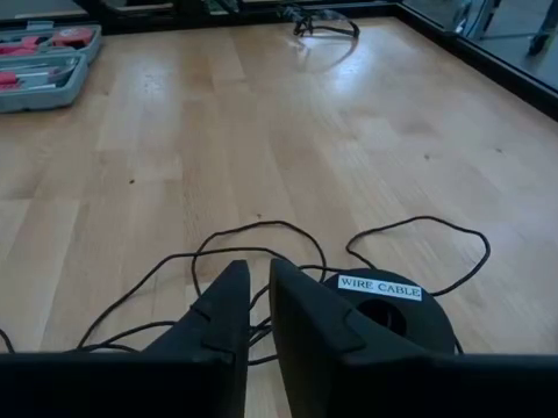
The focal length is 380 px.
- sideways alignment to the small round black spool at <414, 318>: Right: 7.7 cm.
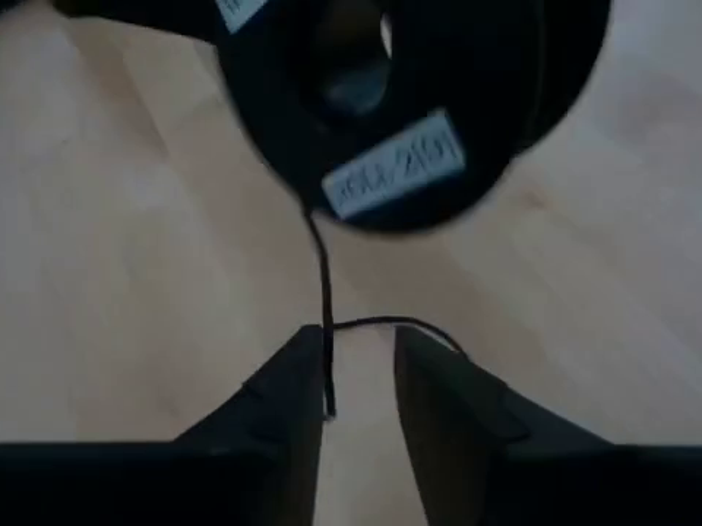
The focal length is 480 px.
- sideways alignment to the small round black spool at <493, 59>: Right: 1.5 cm.
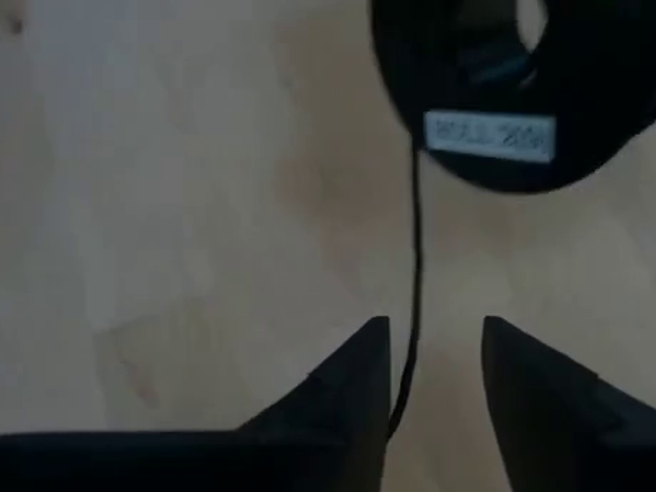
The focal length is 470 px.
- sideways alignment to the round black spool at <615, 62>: Right: 2.9 cm.
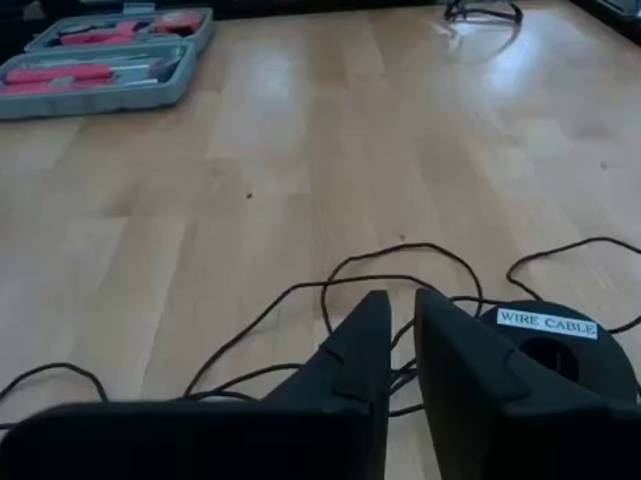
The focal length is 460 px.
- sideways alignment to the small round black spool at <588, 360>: Right: 8.0 cm.
